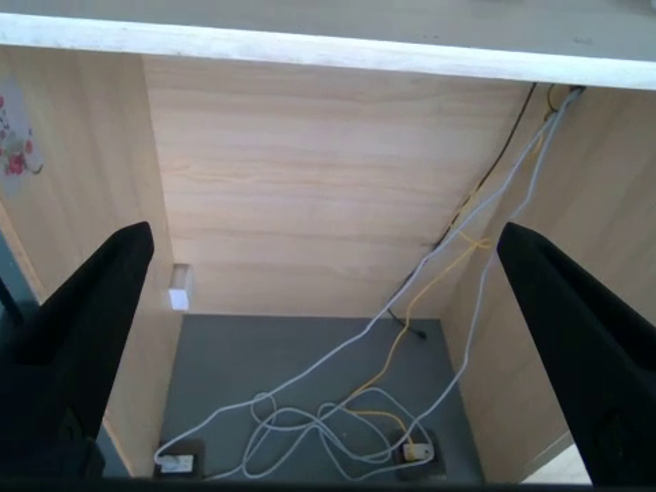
Between point (409, 84) and point (152, 340), what's the distance (cm)?

73.5 cm

Between point (211, 167) and point (196, 331), what's the distance (cm)?

52.3 cm

Between point (265, 192) and point (502, 293), what's the distance (cm)?

58.5 cm

How far is point (196, 331) from me, looking through this camera (cm)?

124.9 cm

Quick one: depth of point (502, 293) (cm)?

107.1 cm

